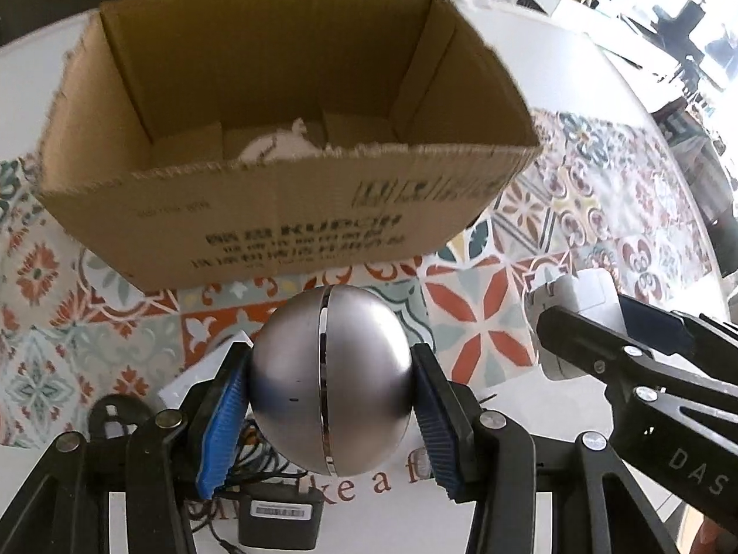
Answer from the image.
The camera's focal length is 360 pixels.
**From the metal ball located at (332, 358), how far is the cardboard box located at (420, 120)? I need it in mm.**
230 millimetres

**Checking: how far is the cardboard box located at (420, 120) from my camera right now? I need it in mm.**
265 millimetres

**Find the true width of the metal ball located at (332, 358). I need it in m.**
0.05 metres

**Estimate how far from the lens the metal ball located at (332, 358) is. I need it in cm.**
9 centimetres

